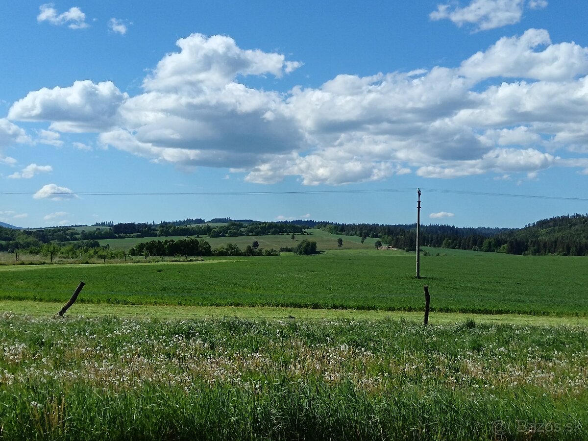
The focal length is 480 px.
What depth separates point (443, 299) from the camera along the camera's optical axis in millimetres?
36250

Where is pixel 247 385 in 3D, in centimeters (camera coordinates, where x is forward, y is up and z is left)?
(725, -249, 71)

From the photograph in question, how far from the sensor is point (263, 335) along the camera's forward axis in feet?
46.7

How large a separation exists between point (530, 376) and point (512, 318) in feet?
66.8

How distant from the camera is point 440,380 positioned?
934 cm

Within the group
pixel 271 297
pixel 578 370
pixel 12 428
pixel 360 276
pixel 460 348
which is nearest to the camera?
pixel 12 428

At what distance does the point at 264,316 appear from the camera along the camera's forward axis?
2405cm

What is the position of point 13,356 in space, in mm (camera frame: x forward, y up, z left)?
(10328, -2940, 6033)

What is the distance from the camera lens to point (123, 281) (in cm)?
4928

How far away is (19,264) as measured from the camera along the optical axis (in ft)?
257

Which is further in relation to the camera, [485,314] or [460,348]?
[485,314]

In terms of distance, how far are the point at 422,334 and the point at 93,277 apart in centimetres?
4607

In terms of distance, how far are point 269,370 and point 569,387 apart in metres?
5.31

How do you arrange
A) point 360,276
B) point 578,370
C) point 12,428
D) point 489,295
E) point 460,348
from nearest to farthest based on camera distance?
1. point 12,428
2. point 578,370
3. point 460,348
4. point 489,295
5. point 360,276

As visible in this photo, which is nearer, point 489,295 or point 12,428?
point 12,428

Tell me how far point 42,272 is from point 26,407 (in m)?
58.5

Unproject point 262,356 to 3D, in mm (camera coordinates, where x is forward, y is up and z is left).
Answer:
(11000, -3131, 725)

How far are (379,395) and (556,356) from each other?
26.1 feet

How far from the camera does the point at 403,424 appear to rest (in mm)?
5809

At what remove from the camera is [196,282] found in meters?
49.6

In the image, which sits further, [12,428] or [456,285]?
[456,285]

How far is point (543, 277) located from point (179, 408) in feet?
263

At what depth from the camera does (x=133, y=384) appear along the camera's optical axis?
24.2ft
